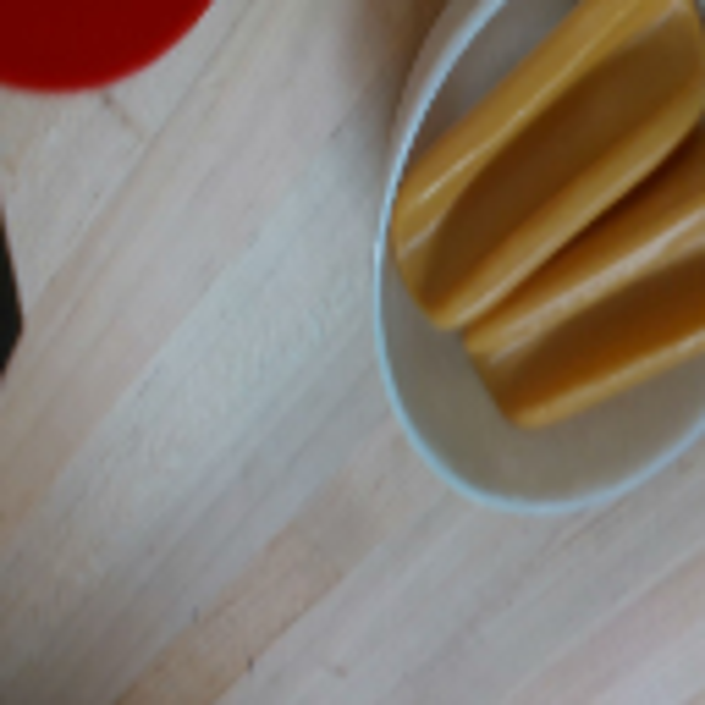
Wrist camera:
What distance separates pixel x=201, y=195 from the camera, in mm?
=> About 189 mm
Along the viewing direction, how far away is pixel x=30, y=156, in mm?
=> About 181 mm
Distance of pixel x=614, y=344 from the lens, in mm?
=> About 183 mm
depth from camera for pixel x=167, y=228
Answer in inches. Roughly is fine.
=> About 8 in
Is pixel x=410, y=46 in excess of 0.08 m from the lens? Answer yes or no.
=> Yes
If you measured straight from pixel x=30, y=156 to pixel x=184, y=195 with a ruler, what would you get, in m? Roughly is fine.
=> About 0.04 m
